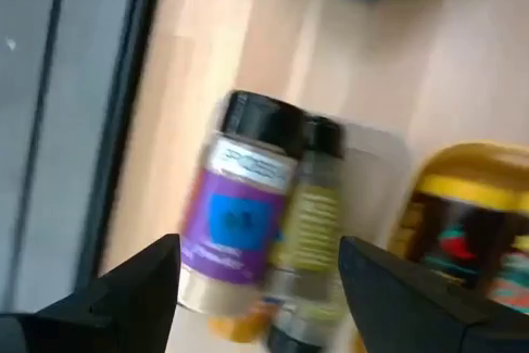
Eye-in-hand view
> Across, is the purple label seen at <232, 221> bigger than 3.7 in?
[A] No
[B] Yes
A
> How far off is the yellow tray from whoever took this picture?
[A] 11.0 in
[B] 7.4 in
B
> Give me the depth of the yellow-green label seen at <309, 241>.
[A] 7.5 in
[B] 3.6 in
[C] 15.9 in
A
